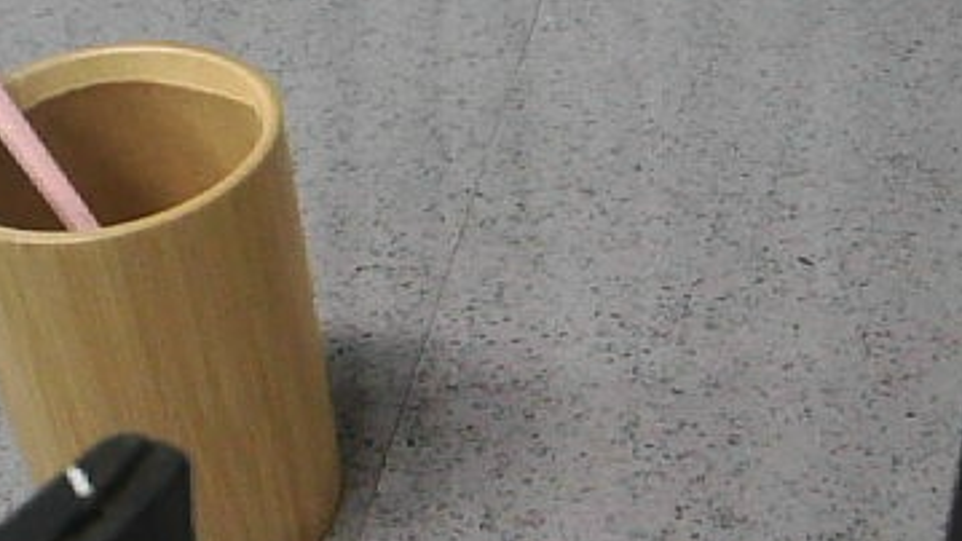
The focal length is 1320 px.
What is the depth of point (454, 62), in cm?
57.8
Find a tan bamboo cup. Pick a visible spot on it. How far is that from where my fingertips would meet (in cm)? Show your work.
Where the fingertips would meet: at (572, 521), depth ~ 11.7 cm
Tan bamboo cup: at (167, 325), depth ~ 30.0 cm
Ahead = object depth - fingertip depth = 30.0 - 11.7 = 18.3 cm
Right of the fingertips ~ -8.7 cm
Down from the fingertips ~ 0.6 cm
Distance = sqrt(ahead**2 + right**2 + down**2) = sqrt(18.3**2 + (-8.7)**2 + 0.6**2) = 20.3 cm
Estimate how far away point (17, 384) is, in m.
0.31
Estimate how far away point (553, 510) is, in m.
0.38
